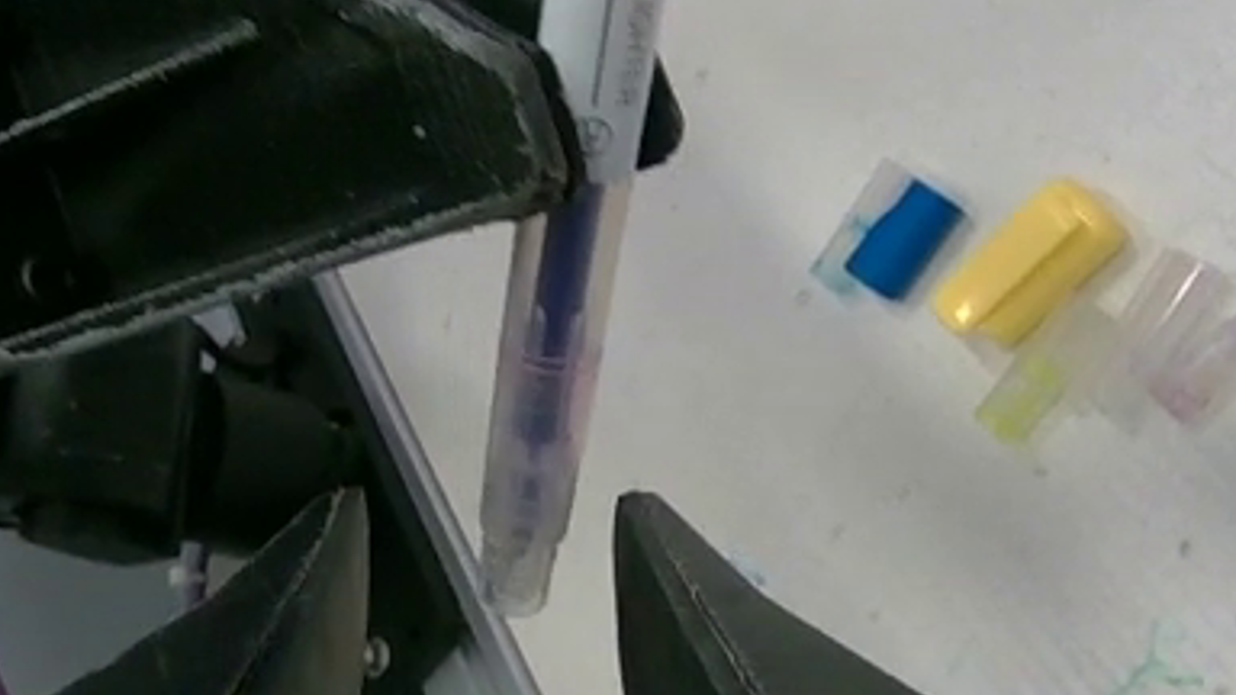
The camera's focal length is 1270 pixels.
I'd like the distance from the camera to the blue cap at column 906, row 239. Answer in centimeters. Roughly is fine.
roughly 33cm

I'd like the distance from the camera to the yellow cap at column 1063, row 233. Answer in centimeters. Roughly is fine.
roughly 30cm

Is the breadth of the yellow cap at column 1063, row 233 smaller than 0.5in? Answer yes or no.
no

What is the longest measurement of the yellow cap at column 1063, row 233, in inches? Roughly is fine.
roughly 2in

